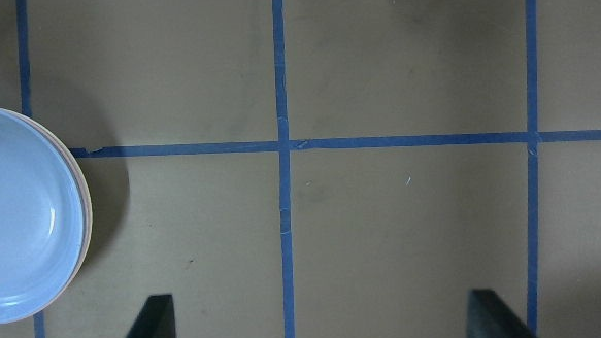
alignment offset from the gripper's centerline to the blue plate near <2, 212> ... left: 28.3 centimetres, then down: 4.9 centimetres
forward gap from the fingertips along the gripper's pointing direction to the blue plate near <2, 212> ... 29.5 centimetres
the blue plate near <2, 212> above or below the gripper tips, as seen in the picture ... above
